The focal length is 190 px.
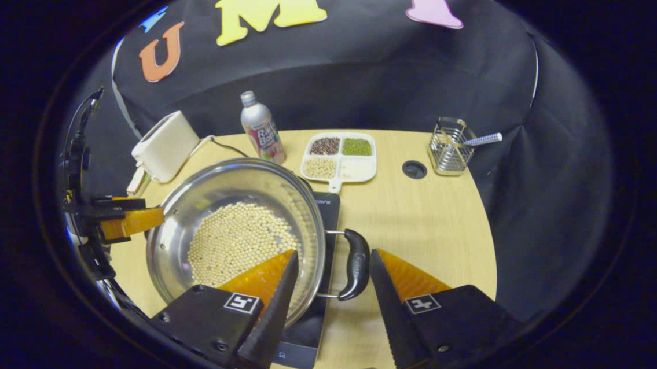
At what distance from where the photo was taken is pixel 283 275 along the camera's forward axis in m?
0.106

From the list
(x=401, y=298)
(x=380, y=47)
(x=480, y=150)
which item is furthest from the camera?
(x=480, y=150)

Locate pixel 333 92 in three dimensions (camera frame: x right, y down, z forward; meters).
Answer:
(0.014, -0.306, 0.488)

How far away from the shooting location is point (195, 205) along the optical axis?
25.3 centimetres

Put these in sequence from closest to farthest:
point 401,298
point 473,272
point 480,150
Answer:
point 401,298
point 473,272
point 480,150

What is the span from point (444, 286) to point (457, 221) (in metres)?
0.254

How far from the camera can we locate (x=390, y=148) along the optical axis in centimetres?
40.9

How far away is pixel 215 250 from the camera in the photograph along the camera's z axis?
23.1 cm

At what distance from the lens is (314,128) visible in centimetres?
60.4

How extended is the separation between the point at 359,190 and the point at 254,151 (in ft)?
1.050

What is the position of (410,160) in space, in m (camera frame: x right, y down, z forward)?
(0.176, -0.059, 0.376)

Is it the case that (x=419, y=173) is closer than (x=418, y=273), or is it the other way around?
(x=418, y=273)

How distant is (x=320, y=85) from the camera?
47.4cm

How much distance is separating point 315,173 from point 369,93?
32.6 cm

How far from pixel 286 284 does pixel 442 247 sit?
0.263 meters

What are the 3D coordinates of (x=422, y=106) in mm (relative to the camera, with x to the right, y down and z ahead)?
(285, -269, 474)

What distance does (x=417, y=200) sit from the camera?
0.314 meters

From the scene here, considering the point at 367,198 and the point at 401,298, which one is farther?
the point at 367,198

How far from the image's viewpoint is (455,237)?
0.829ft

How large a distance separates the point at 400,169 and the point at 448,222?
158 millimetres

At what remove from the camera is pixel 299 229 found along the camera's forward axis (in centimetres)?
23.1

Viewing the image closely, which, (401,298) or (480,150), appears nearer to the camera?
(401,298)

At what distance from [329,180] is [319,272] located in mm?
237
